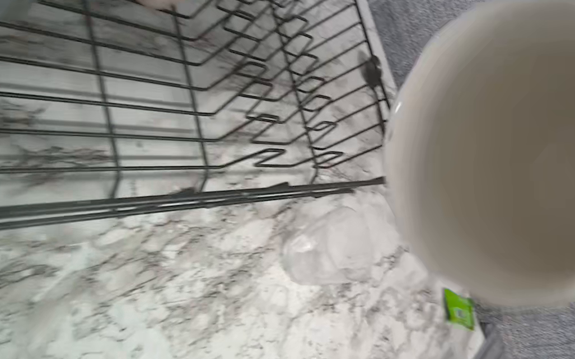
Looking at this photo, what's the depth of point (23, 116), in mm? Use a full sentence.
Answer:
Point (23, 116) sits 298 millimetres from the camera.
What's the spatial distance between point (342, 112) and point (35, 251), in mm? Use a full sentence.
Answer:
The distance separating point (342, 112) and point (35, 251) is roughly 411 millimetres.
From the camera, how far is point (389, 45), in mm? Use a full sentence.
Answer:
The distance from the camera to point (389, 45) comes out to 802 millimetres.
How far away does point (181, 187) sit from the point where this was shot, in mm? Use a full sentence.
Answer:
The depth of point (181, 187) is 359 millimetres.
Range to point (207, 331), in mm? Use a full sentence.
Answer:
From the viewpoint of this photo, point (207, 331) is 333 millimetres away.
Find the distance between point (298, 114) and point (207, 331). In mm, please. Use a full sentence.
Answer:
Taking depth into account, point (298, 114) and point (207, 331) are 273 millimetres apart.
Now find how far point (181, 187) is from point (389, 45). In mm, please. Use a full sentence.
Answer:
The distance of point (389, 45) from point (181, 187) is about 616 millimetres.
